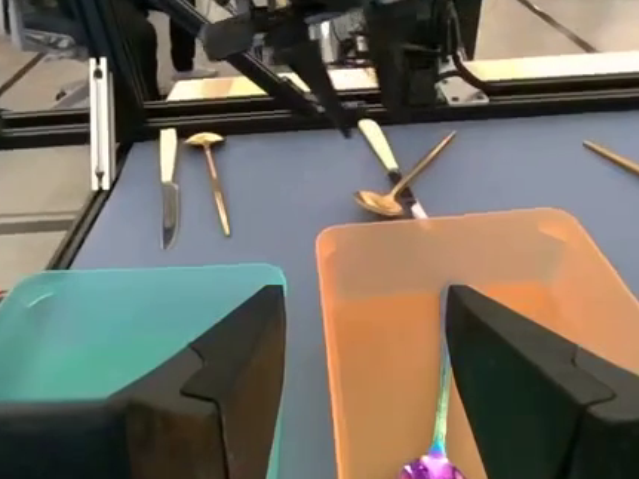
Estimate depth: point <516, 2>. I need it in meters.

Around 3.614 m.

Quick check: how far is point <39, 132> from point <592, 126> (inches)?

26.8 in or so.

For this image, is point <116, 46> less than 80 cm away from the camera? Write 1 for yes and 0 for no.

1

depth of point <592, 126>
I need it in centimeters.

Around 56.5 cm.

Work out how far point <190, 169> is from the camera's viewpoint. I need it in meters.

It's roughly 0.546 m from the lens.

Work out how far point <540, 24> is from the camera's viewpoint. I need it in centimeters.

The depth is 322.9 cm.

